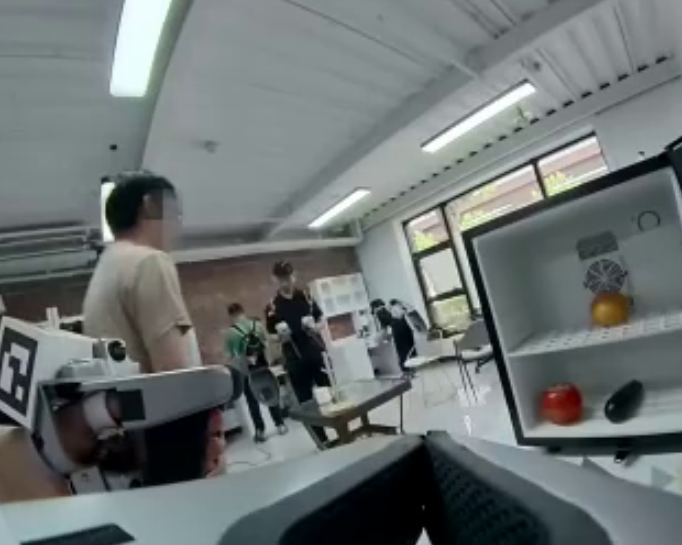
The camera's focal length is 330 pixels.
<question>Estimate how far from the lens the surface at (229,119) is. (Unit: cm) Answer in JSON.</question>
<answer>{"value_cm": 261.4}</answer>
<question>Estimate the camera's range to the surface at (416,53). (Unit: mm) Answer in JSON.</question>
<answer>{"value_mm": 2188}</answer>
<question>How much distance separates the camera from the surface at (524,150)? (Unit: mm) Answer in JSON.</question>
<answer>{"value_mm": 3637}</answer>
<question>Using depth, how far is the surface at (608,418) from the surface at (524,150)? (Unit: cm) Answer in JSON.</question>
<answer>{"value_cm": 412.5}</answer>
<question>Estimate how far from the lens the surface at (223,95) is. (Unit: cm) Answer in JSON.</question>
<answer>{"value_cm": 231.2}</answer>
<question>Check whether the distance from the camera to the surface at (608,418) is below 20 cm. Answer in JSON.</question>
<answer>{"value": false}</answer>
